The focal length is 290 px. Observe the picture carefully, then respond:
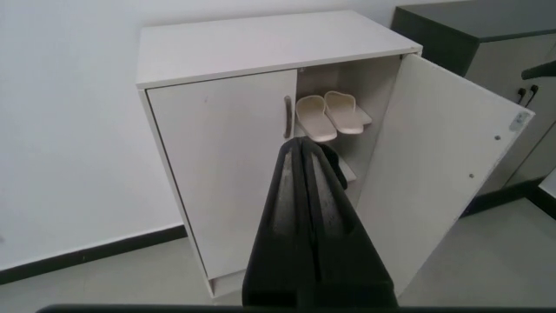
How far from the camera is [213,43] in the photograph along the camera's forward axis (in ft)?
1.83

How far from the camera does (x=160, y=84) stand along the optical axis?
17.65 inches

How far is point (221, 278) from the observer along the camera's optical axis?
3.433 feet

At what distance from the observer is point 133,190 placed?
963 millimetres

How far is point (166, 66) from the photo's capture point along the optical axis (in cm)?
47.7

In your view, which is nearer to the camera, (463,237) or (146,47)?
(146,47)

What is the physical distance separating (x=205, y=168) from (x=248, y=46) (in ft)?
0.85

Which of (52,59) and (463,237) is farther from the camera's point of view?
(463,237)

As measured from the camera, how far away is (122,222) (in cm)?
103.8

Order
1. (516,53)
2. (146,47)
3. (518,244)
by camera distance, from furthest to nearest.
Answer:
(518,244)
(516,53)
(146,47)

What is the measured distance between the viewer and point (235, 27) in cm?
63.7

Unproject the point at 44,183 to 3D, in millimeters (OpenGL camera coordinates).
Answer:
(-697, -69, -846)

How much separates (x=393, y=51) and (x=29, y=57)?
0.79m

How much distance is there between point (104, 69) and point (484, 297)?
1.49 meters

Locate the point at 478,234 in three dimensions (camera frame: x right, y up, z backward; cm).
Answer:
(90.7, -33.2, -127.4)

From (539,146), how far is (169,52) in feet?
4.45

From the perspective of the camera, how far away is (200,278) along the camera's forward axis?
42.17 inches

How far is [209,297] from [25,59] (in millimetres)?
885

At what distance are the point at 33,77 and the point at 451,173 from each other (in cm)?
96.1

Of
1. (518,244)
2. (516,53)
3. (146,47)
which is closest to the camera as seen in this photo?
(146,47)

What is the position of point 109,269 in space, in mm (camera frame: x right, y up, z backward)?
(-647, -416, -1086)

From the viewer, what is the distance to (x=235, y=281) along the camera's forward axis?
41.32 inches
